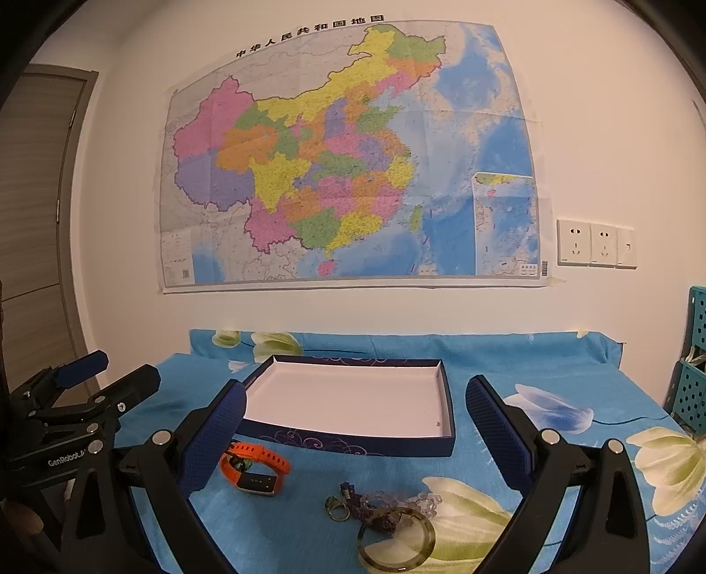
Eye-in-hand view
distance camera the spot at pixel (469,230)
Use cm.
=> 43.6
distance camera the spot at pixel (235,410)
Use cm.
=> 9.1
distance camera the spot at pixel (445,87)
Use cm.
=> 37.1
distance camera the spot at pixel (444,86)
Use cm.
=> 37.1
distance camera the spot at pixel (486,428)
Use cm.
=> 8.2
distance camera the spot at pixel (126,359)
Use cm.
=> 76.3
